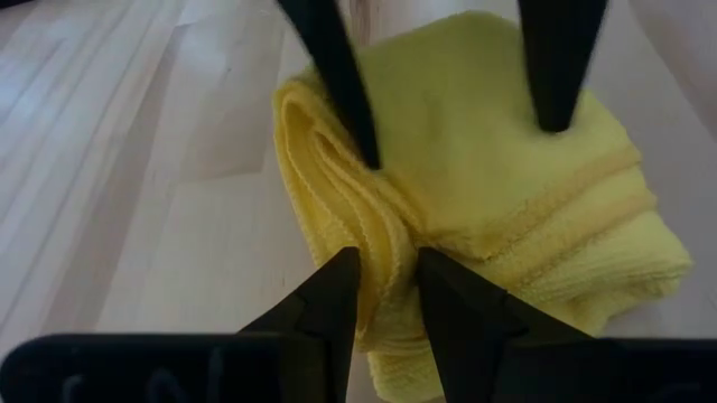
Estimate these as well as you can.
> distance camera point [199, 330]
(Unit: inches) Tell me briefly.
Maybe 5.1 in.
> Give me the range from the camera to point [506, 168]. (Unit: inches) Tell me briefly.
The camera is 4.1 in from point [506, 168].
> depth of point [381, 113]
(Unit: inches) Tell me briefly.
About 4.5 in.
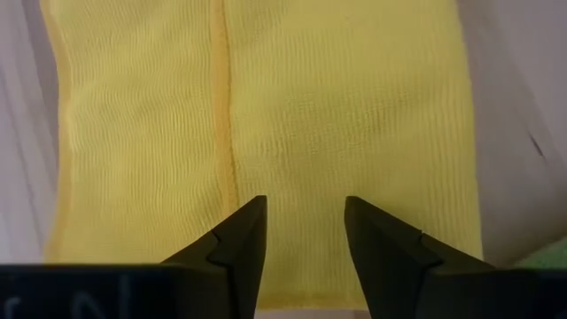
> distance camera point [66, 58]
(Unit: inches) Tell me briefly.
Maybe 6.0 in.
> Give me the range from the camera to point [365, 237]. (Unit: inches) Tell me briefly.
The camera is 3.4 in from point [365, 237].
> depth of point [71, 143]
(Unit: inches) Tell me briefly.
About 5.8 in.
